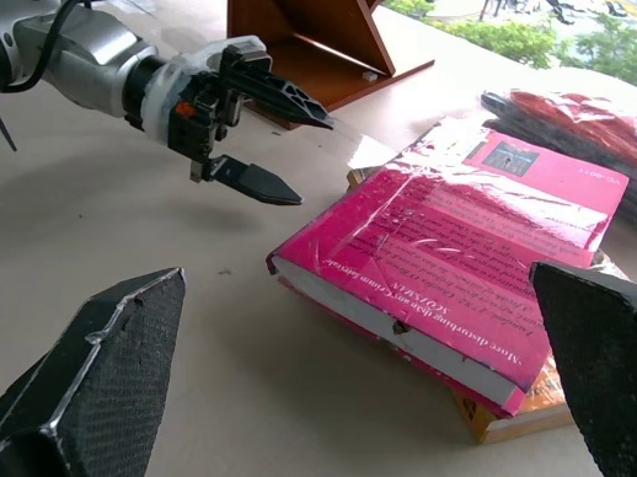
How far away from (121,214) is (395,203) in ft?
0.698

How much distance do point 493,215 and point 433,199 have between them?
1.51 inches

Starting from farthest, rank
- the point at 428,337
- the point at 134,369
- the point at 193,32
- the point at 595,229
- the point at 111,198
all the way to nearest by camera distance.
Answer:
1. the point at 193,32
2. the point at 111,198
3. the point at 595,229
4. the point at 428,337
5. the point at 134,369

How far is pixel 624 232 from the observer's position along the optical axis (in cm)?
41.1

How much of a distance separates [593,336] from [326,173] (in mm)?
374

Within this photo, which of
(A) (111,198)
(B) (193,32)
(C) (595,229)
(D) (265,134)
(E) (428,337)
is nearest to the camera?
(E) (428,337)

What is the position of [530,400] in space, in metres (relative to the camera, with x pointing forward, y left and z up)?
(0.240, -0.104, -0.080)

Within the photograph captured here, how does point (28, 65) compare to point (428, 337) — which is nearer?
point (428, 337)

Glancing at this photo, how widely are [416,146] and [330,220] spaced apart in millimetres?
117

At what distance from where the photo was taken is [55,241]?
34.7 cm

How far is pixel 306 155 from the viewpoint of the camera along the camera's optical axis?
46.7 centimetres

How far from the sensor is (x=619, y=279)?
82 mm

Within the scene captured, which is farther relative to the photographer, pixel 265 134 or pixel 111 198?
pixel 265 134

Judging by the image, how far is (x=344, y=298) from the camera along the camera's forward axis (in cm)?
26.2

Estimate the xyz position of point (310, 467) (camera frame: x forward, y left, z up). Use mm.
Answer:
(246, 4, -115)

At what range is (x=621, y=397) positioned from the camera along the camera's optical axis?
74mm

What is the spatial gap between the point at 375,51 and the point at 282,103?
27.6 cm

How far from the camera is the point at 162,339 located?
90 mm

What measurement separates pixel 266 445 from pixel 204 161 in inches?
7.89

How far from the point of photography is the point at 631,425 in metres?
0.072

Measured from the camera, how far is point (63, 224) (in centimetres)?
36.0

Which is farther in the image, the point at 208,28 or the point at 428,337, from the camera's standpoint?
the point at 208,28

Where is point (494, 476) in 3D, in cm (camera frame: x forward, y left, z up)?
(25.3, -9.1, -12.3)
